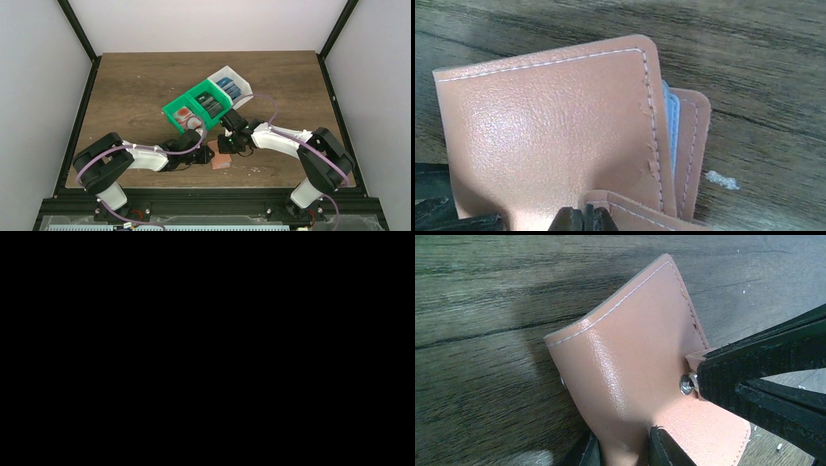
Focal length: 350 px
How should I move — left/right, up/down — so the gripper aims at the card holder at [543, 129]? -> 0.5 in to the left and 0.8 in up.
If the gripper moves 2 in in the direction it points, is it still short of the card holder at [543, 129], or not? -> No.
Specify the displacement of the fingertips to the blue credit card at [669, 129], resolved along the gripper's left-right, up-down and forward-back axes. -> 0.9 in to the right, 1.0 in up and 0.4 in forward.
